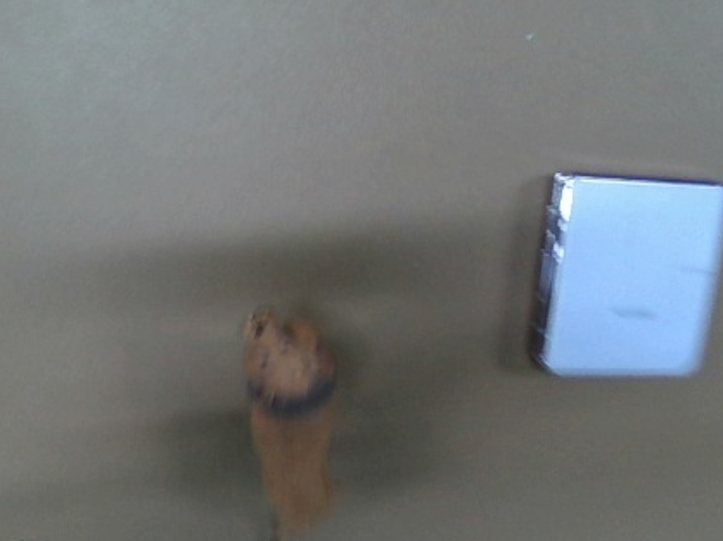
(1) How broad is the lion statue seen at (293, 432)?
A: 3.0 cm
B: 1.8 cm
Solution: A
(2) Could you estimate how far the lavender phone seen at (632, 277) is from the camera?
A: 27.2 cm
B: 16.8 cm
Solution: A
